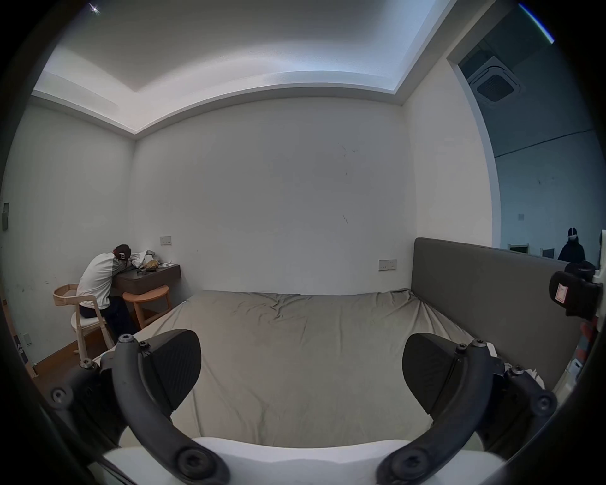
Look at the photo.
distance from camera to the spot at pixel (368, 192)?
About 4.7 ft.
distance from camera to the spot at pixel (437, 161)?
About 3.4 ft.
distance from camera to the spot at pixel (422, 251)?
About 4.1 ft.
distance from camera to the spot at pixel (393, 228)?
About 4.7 ft.
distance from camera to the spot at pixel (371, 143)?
About 4.5 ft.
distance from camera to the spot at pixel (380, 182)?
About 4.6 ft.
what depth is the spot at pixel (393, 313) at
About 3.6 ft.
